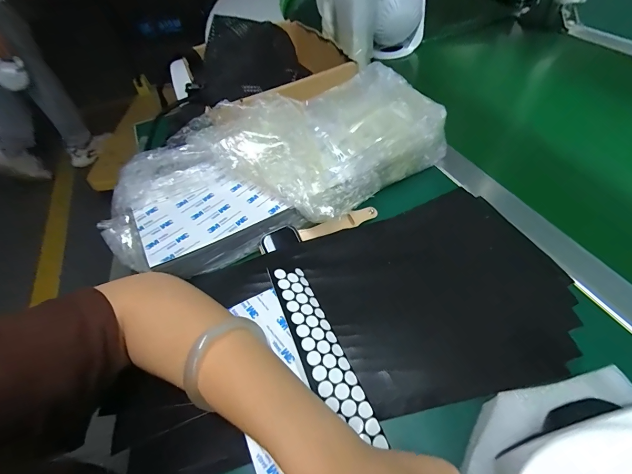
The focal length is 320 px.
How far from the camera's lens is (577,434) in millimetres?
114

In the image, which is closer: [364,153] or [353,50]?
[364,153]

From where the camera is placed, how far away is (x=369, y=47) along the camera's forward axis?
1.622 ft

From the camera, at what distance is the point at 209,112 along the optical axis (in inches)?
14.22

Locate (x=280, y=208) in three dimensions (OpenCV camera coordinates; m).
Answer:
(-0.036, -0.029, 0.323)

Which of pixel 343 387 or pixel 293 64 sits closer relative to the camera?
pixel 343 387

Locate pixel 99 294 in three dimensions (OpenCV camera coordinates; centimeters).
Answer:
(-16.1, 4.3, 23.8)

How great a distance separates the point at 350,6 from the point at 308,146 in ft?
0.782

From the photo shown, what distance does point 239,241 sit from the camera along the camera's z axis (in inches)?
12.68

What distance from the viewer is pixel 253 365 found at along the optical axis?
8.25 inches

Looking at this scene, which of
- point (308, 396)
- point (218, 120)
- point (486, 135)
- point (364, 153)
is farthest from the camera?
point (486, 135)

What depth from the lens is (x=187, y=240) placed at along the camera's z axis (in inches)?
12.08

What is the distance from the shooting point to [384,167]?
0.343 meters

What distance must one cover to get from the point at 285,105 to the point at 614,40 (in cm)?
67.3

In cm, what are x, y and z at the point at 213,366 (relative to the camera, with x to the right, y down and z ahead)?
(-6.6, 8.3, 20.5)

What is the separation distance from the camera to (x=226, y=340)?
8.43 inches

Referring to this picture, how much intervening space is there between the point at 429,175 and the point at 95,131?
6.958ft

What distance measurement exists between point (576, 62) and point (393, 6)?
0.446 metres

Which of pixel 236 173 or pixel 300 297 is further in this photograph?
pixel 236 173

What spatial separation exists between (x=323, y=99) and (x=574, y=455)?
381 millimetres

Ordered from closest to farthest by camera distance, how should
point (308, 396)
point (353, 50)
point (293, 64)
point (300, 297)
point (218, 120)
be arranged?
point (308, 396) < point (300, 297) < point (218, 120) < point (293, 64) < point (353, 50)

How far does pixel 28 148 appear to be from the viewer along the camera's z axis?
5.413 feet

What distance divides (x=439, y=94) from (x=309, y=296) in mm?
1002
